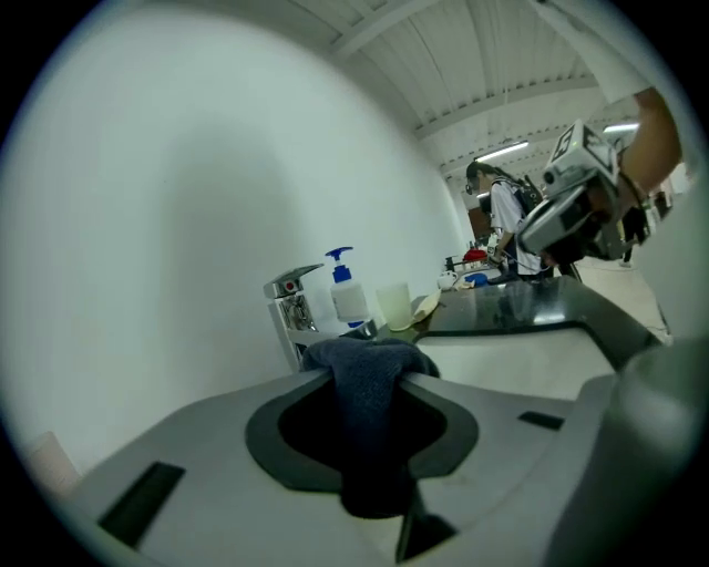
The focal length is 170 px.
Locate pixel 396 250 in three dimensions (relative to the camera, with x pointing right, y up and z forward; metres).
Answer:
(0.151, 0.131, 0.632)

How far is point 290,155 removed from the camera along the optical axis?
32.9 centimetres

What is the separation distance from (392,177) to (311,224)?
66.8 centimetres

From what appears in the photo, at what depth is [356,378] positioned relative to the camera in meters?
0.085

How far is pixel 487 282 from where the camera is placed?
81.1cm

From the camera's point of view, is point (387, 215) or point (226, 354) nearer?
point (226, 354)

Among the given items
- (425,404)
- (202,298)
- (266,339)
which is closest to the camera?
(425,404)

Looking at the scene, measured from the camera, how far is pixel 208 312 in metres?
0.184

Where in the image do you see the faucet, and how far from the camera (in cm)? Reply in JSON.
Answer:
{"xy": [293, 305], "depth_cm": 19.8}

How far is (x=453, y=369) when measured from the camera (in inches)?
8.18

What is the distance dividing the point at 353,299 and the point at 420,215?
979mm

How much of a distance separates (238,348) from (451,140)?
12.740ft

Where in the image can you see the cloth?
[367,379]

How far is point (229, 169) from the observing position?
22.0 centimetres

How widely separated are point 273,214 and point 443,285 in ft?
3.291

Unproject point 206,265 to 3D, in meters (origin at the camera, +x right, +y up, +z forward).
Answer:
(-0.214, 0.027, 0.189)

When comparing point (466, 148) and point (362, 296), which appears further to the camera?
point (466, 148)

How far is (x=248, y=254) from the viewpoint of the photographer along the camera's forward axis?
0.793 ft

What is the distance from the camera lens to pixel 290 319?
0.194 meters
